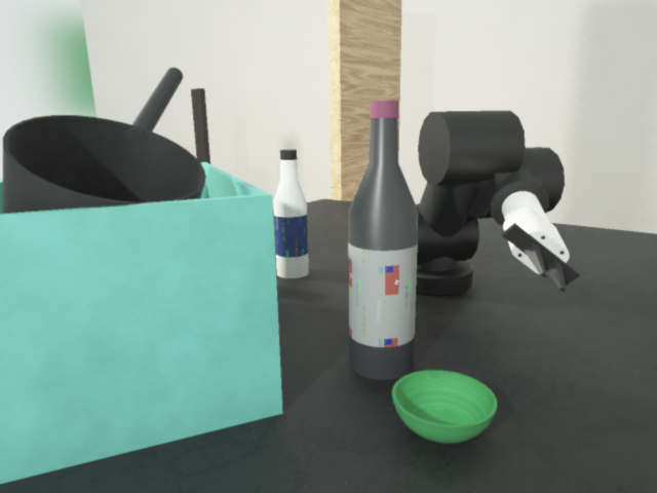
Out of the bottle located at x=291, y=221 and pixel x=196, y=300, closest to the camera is pixel x=196, y=300.
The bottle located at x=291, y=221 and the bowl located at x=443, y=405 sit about 18.5 inches from each other.
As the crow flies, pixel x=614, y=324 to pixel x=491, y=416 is 14.5 inches.
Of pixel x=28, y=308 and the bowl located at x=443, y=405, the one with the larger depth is the bowl located at x=443, y=405.
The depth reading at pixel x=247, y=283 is 17.2 inches.
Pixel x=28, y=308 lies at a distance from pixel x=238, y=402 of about 7.8 inches.
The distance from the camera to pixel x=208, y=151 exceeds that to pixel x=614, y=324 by 83.8 inches.
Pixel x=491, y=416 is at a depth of 16.4 inches.
